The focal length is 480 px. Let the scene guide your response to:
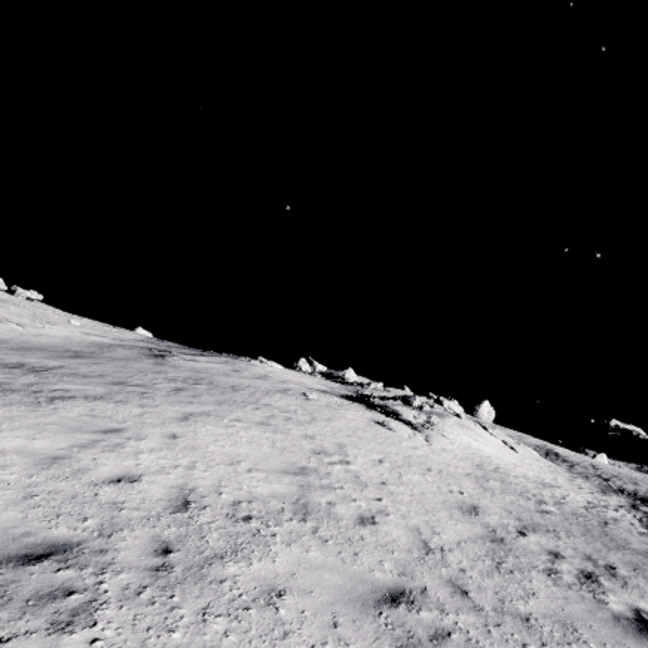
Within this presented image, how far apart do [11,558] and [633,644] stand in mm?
7749

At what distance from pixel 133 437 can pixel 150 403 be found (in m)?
2.73

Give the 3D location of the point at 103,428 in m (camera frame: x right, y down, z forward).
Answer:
(-4.28, 2.04, 8.97)

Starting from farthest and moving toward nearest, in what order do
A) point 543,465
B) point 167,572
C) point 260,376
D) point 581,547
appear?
1. point 543,465
2. point 260,376
3. point 581,547
4. point 167,572

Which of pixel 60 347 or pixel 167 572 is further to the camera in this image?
pixel 60 347

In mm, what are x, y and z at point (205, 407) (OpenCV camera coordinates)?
(-3145, 2240, 12398)

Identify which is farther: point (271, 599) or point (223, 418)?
point (223, 418)

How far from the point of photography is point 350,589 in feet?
19.6

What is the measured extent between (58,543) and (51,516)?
63 centimetres

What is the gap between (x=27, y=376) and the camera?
11.2m

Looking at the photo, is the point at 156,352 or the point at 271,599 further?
the point at 156,352

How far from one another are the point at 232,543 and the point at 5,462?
11.5ft

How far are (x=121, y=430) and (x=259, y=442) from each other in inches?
124

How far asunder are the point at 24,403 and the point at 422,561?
8.08 m

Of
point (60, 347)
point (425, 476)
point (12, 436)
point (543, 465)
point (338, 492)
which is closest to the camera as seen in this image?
point (12, 436)

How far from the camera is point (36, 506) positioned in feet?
19.0

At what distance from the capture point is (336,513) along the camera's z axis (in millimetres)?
8400

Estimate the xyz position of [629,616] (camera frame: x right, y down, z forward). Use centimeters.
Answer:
(460, 444, 760)

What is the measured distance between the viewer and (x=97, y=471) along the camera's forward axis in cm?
719

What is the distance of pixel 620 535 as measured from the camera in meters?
13.0

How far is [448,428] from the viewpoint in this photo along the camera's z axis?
1949 cm

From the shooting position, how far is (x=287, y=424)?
12994 millimetres

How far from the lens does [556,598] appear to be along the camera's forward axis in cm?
752
